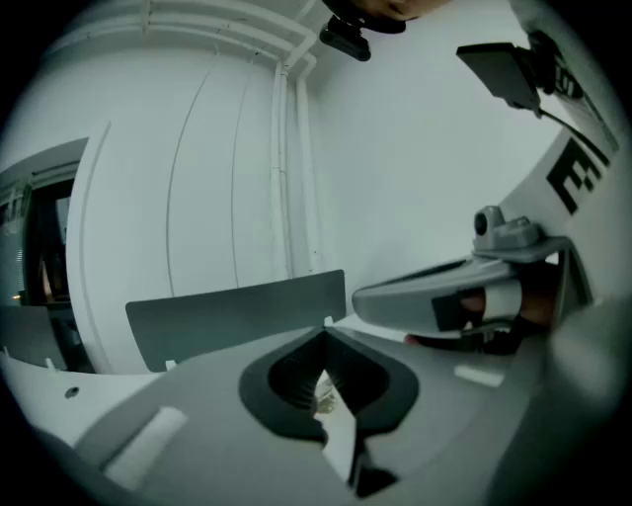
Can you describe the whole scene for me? A wide-angle view shows a mostly white room with white pipes running along the wall and ceiling, and a dark window or opening on the left. A grey gripper with black jaws fills the lower part, with a grey panel standing beyond it. On the right, a hand is partly visible in a grey device, near a black-and-white square marker.
Can you estimate how far the point at (406, 207) is from the panel at pixel (237, 314)? 79.0 centimetres.
Depth estimate for the point at (438, 177), please. 49.5 centimetres.
What's the camera depth reading for the panel at pixel (237, 314)? 40.1 centimetres.
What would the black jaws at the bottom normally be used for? Gripping and picking up objects
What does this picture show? A fisheye view from a gripper with dark jaws, looking across a white room with pipes in the corner and a grey panel standing upright.
Where along the depth axis is the point at (370, 219), counting from the camera? 73.7 centimetres.
